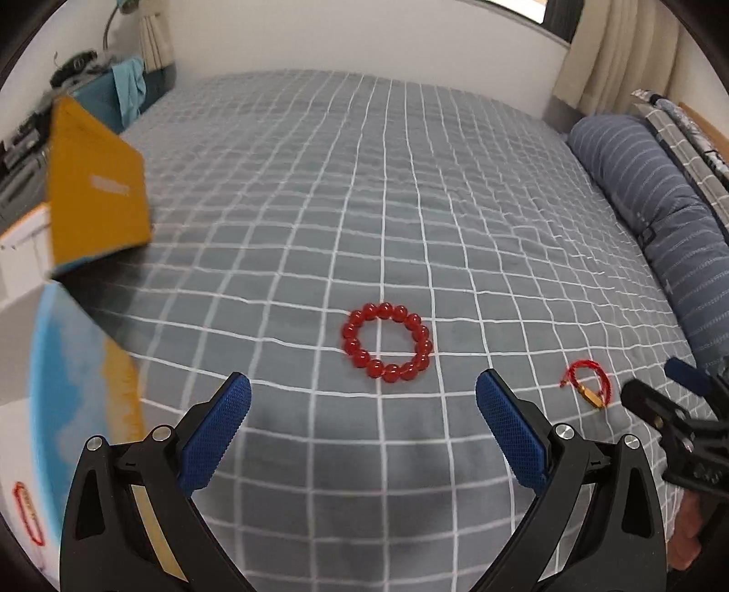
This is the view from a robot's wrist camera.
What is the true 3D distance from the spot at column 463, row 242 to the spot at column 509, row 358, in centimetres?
Approximately 15.9 centimetres.
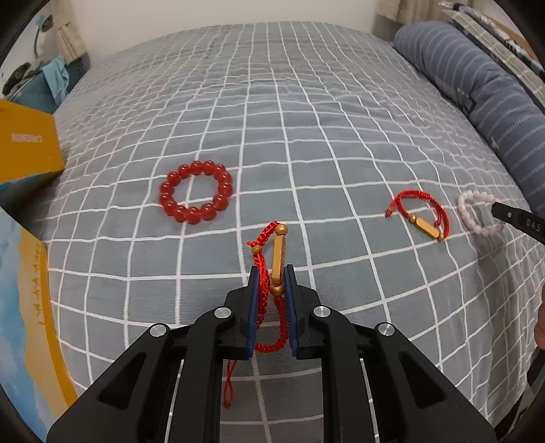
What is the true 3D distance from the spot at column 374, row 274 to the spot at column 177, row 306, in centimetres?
Approximately 14.7 centimetres.
